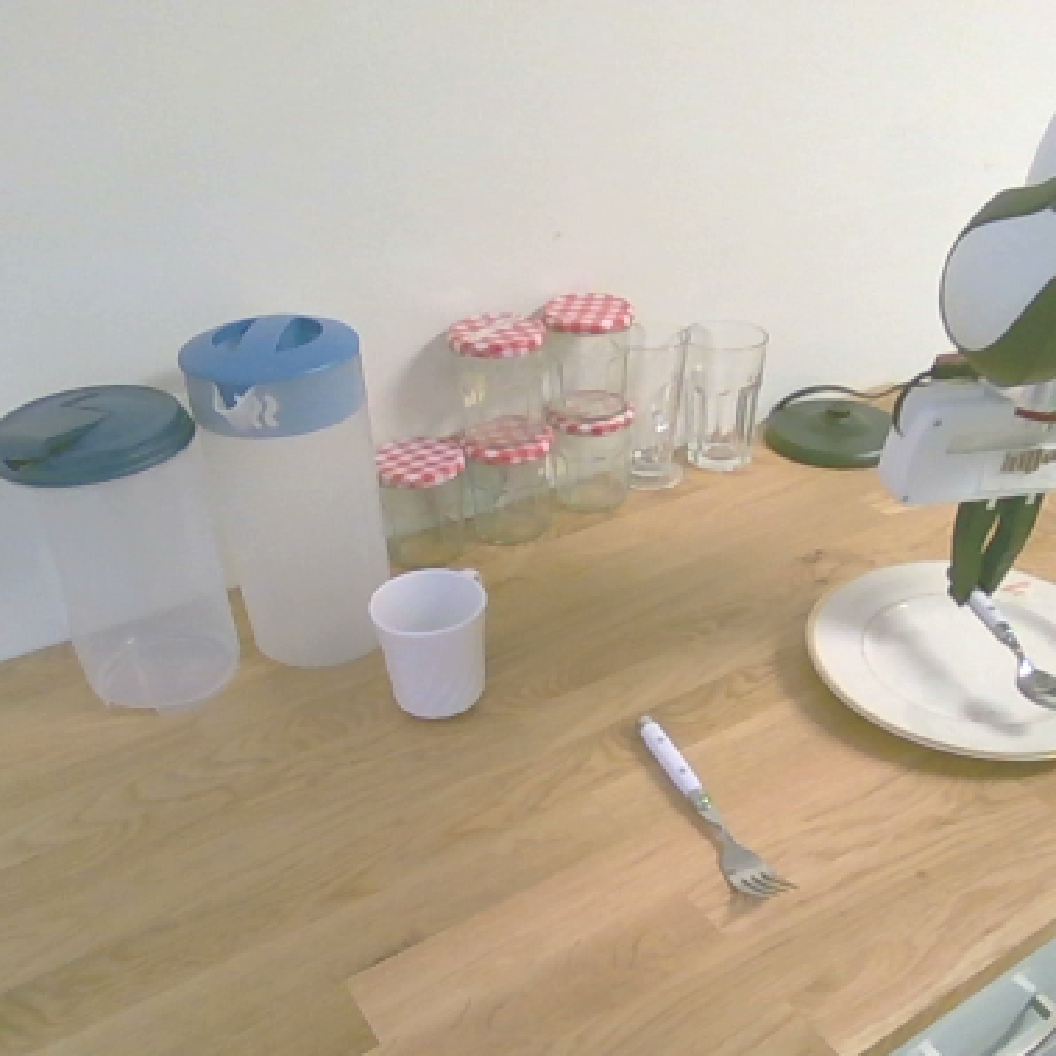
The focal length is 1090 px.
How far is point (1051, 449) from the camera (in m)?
0.738
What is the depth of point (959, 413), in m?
0.700
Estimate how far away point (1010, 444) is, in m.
0.729
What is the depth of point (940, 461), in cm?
71.9
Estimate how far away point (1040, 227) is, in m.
0.522
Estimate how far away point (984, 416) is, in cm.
70.5
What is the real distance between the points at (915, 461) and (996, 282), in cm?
17.8
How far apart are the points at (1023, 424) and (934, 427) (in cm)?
6.2
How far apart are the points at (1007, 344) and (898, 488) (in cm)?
17.8
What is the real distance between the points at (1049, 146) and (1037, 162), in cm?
1.1
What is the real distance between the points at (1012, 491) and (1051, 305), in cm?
24.3
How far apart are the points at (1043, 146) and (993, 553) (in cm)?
28.0
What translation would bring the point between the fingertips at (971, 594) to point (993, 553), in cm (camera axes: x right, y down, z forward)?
0.7, -2.9, -2.7
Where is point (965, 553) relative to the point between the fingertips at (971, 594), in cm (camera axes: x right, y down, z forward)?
-1.6, -2.8, -3.4
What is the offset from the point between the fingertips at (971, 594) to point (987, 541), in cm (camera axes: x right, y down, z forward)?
-0.3, -3.5, -4.4
